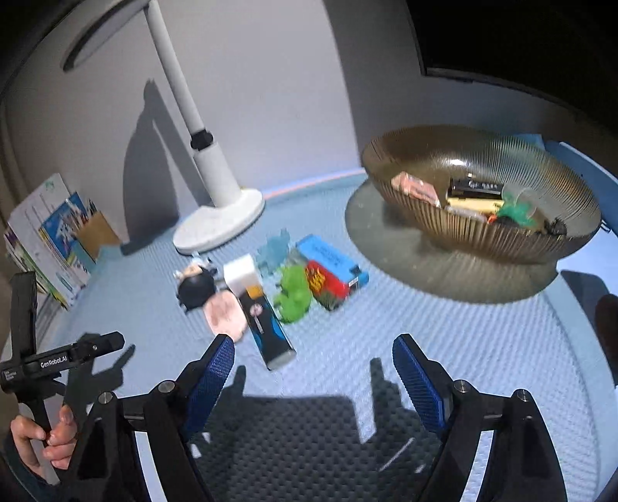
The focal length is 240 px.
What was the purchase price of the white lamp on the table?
The price of the lamp cannot be determined from the photo.

Tell me if the spot located at (477,188) is farther away than the red pack located at (324,285).
Yes.

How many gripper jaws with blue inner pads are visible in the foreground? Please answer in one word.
Two

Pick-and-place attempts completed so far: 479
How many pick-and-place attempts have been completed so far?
479 attempts

Looking at this photo, what's the depth of the blue box located at (334,260)? Measure in m. Number only.
0.203

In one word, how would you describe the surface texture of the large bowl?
Ribbed

